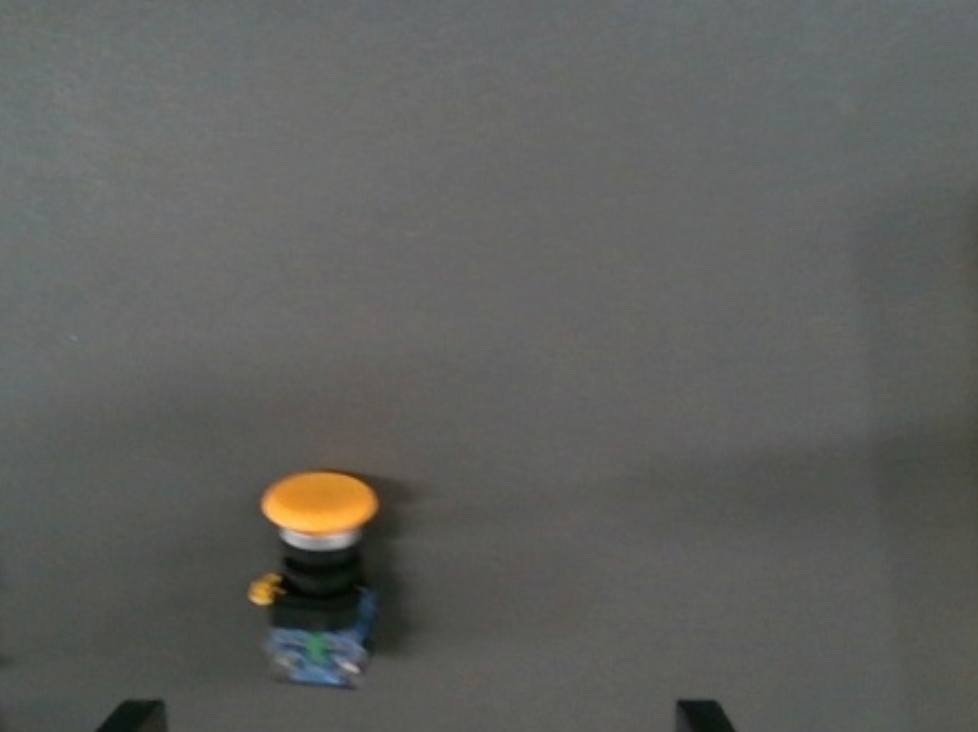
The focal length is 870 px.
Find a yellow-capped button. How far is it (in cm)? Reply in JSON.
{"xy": [313, 503], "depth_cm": 30.8}
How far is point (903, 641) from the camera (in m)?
0.327
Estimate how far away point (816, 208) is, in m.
0.281
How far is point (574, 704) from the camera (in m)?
0.350
